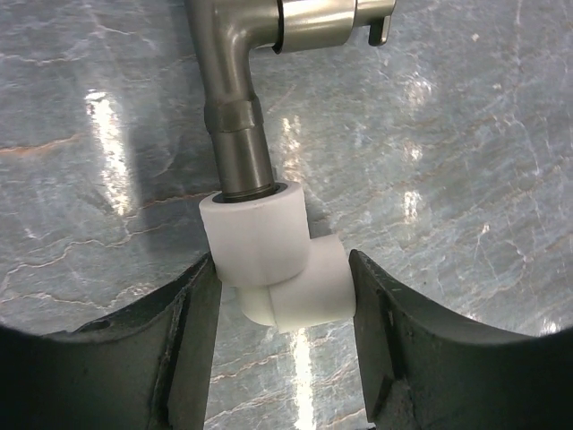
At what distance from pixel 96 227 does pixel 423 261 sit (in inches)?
6.08

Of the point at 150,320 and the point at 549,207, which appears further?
the point at 549,207

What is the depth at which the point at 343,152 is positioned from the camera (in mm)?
153

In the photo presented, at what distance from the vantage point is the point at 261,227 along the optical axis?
0.386 ft

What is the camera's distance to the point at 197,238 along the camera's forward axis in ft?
0.481

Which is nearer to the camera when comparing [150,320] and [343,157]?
[150,320]

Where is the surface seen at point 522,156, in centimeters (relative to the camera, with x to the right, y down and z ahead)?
(12.0, -3.1, 18.1)

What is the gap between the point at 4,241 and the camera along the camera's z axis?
0.416ft

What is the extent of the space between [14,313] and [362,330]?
0.438 ft

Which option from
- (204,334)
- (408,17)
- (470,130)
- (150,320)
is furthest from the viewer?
(470,130)

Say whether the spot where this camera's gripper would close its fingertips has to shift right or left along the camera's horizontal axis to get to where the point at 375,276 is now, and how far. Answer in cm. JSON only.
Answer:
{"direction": "right", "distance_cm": 3.0}

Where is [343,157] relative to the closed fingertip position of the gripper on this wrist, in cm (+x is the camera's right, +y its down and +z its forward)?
(2.4, -4.4, 0.4)

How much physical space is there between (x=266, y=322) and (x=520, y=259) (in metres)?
0.161

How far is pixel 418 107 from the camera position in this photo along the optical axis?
156 mm

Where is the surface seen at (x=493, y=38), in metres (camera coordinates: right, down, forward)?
(0.091, -0.080, 0.156)

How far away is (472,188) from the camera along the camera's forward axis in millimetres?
178

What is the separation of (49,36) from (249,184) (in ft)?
0.262

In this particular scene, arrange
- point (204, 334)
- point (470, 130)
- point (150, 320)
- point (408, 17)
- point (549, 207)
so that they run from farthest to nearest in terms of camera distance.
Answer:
point (549, 207) > point (470, 130) > point (408, 17) > point (204, 334) > point (150, 320)

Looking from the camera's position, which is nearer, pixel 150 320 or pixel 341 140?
pixel 150 320

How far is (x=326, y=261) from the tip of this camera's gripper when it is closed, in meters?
0.024

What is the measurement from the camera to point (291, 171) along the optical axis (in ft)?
0.489

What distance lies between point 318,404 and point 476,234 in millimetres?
128

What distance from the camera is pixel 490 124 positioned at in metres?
0.170

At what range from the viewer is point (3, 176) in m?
0.121

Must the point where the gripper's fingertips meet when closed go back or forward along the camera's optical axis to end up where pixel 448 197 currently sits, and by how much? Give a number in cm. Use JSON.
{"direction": "forward", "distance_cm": 2.7}

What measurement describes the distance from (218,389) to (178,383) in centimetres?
9.9

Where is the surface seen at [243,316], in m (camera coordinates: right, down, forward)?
(-0.023, 0.047, 0.164)
